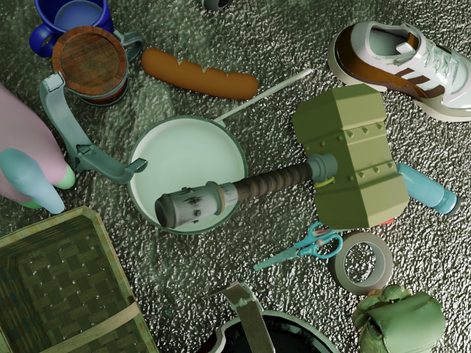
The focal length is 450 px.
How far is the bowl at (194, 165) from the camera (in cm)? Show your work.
Edge pixels: (133, 174), (248, 174)
Actual size ≈ 15.4 cm
Size in the image = 248 − 133 = 115 px
Depth = focal length × actual size ÷ size in the image = 450 × 15.4 ÷ 115 = 60.3 cm
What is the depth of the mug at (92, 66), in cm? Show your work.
Edge pixels: (53, 50), (142, 50)
Actual size ≈ 11.2 cm
Size in the image = 142 − 53 = 89 px
Depth = focal length × actual size ÷ size in the image = 450 × 11.2 ÷ 89 = 56.6 cm
